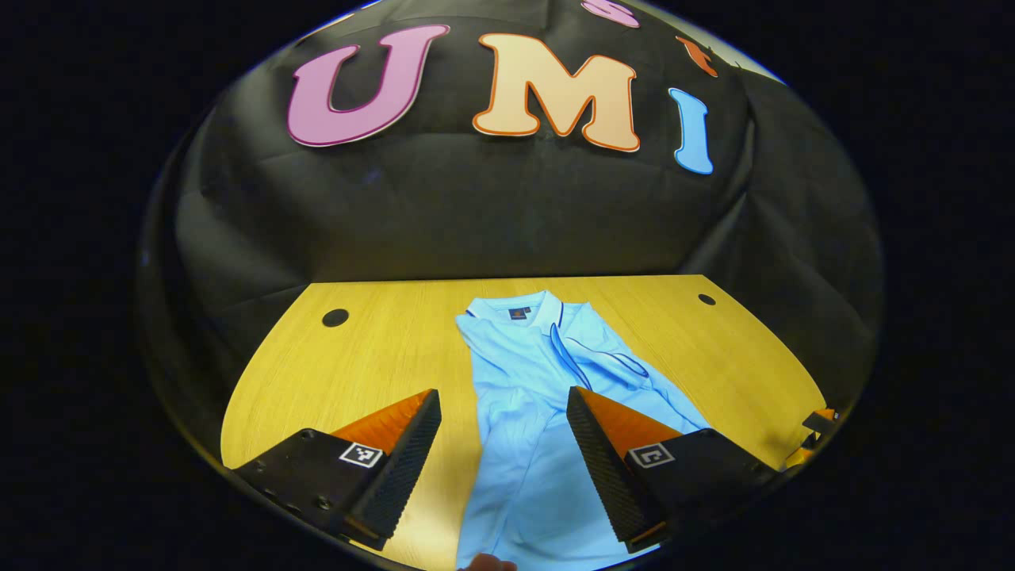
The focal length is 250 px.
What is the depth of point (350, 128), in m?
0.292
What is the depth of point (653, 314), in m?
0.441
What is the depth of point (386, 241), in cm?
45.2
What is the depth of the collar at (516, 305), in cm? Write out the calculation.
Real size: about 14.5 cm
Edge pixels: (486, 298), (561, 316)
Size in pixels = sqrt((561 - 486)^2 + (316 - 298)^2) = 77 px
Depth = focal length * real size / size in pixels = 250 * 14.5 / 77 = 47.1 cm
